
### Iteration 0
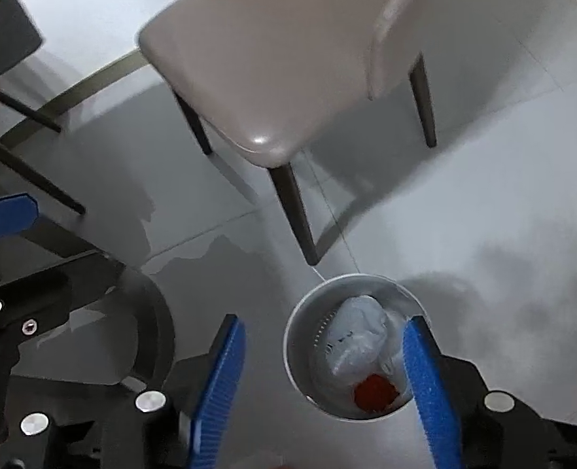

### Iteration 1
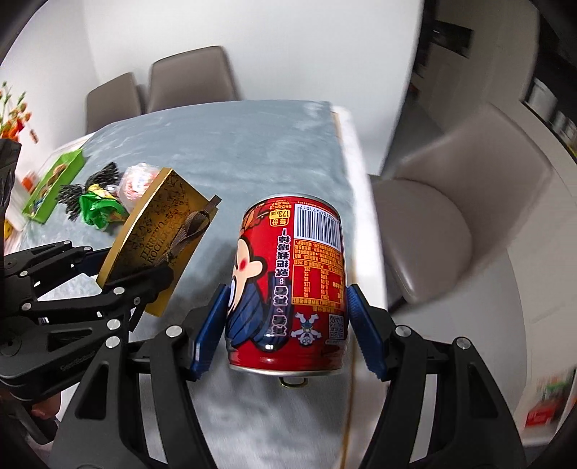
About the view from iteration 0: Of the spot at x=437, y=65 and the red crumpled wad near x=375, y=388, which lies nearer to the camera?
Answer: red crumpled wad near x=375, y=388
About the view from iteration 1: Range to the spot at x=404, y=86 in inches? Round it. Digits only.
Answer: 31
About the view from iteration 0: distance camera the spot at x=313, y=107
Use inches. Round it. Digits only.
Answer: 21
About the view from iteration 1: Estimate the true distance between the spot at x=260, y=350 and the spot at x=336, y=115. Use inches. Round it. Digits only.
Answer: 20
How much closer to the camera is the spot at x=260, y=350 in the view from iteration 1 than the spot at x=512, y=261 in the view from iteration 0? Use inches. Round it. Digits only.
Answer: 29
